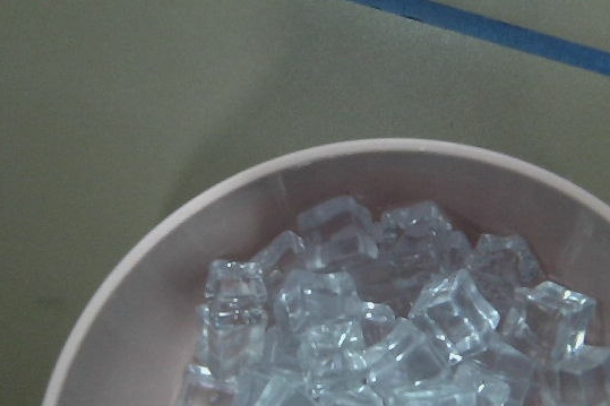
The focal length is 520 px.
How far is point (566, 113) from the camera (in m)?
0.238
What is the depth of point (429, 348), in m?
0.181
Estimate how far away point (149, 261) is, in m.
0.146
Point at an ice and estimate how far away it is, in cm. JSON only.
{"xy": [449, 309], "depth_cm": 18.4}
